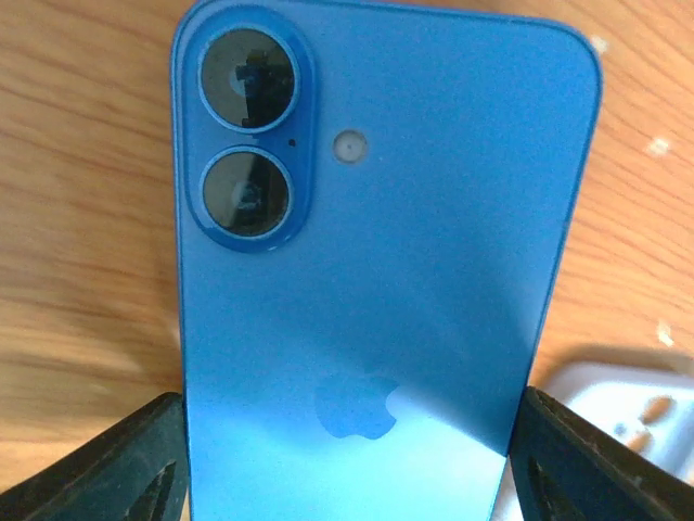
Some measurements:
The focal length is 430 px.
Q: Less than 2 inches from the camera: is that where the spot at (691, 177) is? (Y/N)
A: N.
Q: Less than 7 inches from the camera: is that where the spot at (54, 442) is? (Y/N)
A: Y.
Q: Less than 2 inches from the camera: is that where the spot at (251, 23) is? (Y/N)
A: N.
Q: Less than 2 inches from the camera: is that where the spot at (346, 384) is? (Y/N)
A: N.
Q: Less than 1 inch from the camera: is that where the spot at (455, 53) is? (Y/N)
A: N.
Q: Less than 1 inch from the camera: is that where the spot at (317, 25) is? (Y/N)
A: N.
